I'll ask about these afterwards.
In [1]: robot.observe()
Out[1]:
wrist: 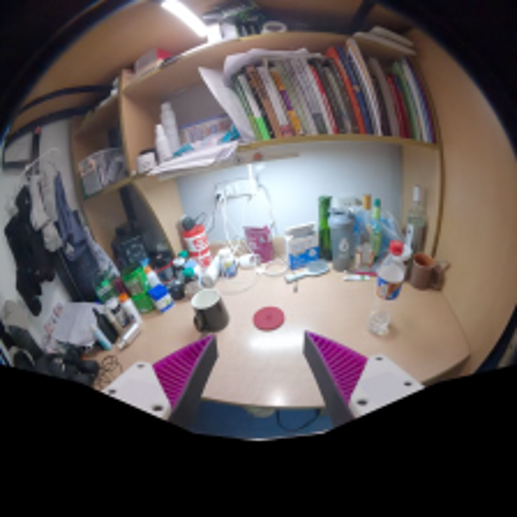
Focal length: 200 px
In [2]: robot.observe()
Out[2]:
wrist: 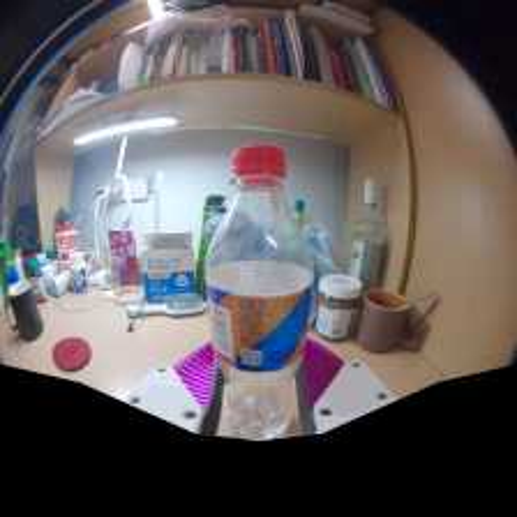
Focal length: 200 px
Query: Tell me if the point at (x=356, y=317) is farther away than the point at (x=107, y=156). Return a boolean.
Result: False
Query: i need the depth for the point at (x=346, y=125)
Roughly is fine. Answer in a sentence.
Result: In camera coordinates, the point at (x=346, y=125) has a depth of 401 millimetres.
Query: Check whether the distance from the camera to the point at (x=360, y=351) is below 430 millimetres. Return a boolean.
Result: True
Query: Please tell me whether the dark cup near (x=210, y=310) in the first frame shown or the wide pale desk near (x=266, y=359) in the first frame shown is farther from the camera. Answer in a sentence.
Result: Comparing how far the dark cup near (x=210, y=310) in the first frame shown and the wide pale desk near (x=266, y=359) in the first frame shown are from the camera, the farther is the dark cup.
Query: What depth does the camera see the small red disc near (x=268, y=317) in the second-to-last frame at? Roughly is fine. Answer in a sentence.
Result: Measured from the camera, the small red disc near (x=268, y=317) in the second-to-last frame is 580 millimetres away.
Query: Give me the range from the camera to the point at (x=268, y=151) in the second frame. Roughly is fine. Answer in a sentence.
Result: The camera's distance to the point at (x=268, y=151) in the second frame comes out to 84 millimetres.
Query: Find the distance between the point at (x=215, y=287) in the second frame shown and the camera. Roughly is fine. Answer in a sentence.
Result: The camera's distance to the point at (x=215, y=287) in the second frame shown comes out to 88 millimetres.
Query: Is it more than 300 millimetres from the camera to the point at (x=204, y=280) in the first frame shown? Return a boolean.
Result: True
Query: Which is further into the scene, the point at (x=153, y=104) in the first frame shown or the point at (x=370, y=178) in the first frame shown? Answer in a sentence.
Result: Between the point at (x=153, y=104) in the first frame shown and the point at (x=370, y=178) in the first frame shown, the object deeper in the scene is the point at (x=370, y=178) in the first frame shown.
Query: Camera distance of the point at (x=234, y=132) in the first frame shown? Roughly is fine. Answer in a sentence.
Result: Seen from the camera, the point at (x=234, y=132) in the first frame shown lies at a depth of 562 millimetres.
